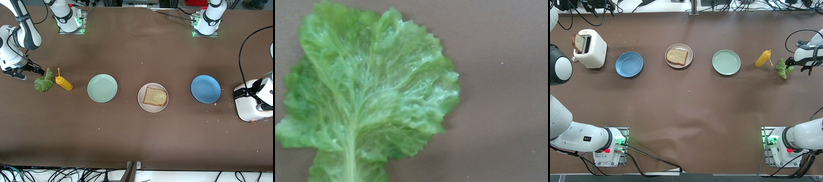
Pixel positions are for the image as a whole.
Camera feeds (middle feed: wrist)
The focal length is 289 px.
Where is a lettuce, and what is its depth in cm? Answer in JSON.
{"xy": [365, 103], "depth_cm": 18.8}
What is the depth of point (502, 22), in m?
0.206
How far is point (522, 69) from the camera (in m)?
0.213
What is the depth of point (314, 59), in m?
0.177
